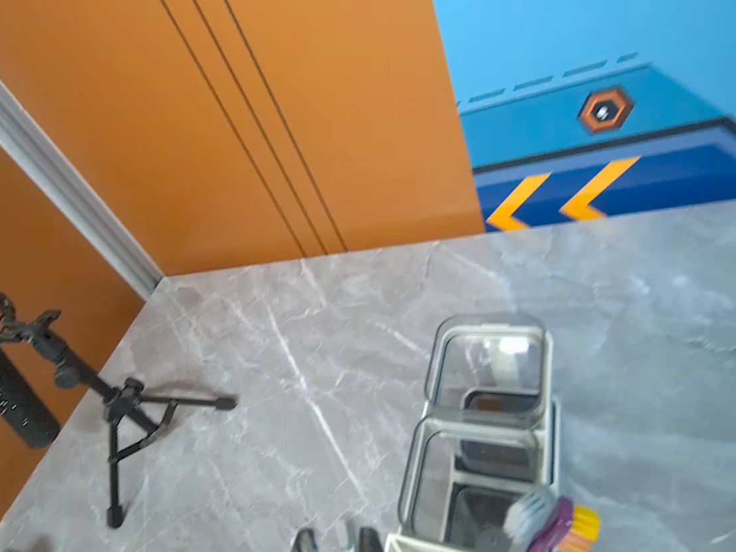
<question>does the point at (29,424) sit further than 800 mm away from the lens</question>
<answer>no</answer>
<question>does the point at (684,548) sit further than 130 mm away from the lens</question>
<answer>yes</answer>
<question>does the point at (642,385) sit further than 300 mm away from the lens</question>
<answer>yes</answer>
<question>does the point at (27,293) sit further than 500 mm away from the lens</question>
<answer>yes</answer>
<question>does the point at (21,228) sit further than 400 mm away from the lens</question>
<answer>yes</answer>
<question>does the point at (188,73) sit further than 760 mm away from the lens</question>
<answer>no</answer>
